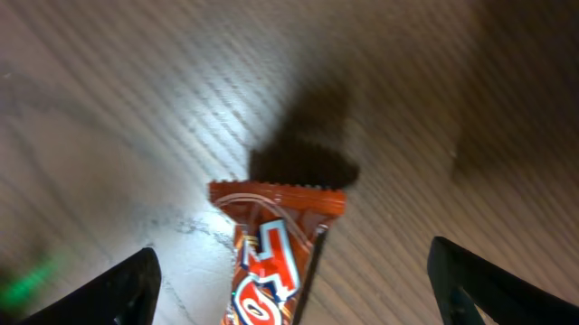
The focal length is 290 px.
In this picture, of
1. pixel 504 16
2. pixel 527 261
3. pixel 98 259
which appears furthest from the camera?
pixel 98 259

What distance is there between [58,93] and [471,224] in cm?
19.7

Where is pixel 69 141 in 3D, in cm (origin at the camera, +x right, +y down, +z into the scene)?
(-10.8, -1.0, 14.4)

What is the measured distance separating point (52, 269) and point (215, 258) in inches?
4.34

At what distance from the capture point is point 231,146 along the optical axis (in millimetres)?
131

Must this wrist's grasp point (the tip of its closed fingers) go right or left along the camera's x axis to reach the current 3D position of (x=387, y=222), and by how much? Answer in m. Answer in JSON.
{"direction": "right", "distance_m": 0.046}

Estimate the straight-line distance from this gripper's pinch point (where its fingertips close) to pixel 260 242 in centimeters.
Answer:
2.0

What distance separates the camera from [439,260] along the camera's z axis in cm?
8.8

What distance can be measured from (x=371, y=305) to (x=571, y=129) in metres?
0.115

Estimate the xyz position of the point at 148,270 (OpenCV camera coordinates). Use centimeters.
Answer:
(-4.3, 3.4, 9.0)

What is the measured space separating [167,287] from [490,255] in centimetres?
16.9

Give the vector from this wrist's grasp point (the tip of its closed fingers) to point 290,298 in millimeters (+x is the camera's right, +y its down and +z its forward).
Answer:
(2, 21, 23)

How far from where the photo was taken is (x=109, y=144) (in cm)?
14.1

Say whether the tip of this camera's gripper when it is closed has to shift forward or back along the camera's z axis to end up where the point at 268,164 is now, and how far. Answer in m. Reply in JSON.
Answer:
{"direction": "forward", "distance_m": 0.037}

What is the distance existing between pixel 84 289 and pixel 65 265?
142 mm

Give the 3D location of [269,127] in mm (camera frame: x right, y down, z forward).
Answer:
(-8, -14, 126)

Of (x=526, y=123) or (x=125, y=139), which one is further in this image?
(x=125, y=139)

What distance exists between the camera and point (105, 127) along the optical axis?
138 millimetres

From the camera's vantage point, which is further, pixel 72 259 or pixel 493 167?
pixel 72 259

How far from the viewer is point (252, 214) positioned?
0.359 ft

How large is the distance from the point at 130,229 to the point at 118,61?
0.087 metres

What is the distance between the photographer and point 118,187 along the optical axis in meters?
0.149

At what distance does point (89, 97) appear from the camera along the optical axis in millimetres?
134

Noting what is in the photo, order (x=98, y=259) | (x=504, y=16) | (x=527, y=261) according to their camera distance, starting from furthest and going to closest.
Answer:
1. (x=98, y=259)
2. (x=527, y=261)
3. (x=504, y=16)

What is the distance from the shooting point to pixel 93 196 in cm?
15.4

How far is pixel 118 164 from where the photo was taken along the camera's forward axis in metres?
0.145

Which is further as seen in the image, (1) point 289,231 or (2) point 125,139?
(2) point 125,139
